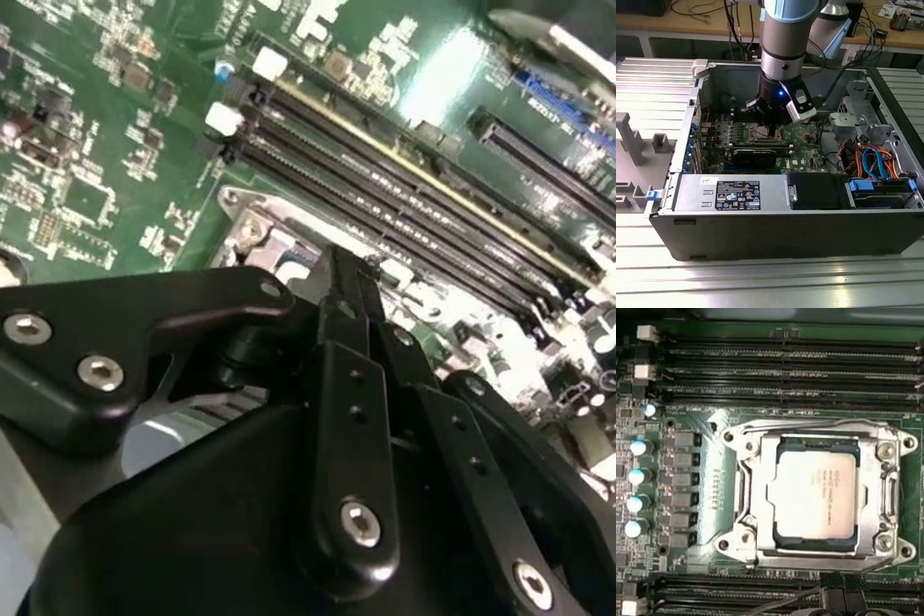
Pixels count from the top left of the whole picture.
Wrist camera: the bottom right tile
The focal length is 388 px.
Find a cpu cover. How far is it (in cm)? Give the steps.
Position in the image: (883, 492)
Endpoints: (811, 569), (814, 420)
Apparent size = sqrt((814 - 811)^2 + (569 - 420)^2) = 149 px
Actual size ≈ 7.6 cm
Distance = focal length * actual size / apparent size = 388 * 7.6 / 149 = 19.8 cm
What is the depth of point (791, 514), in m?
0.193
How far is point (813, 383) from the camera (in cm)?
20.2
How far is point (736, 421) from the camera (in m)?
0.204
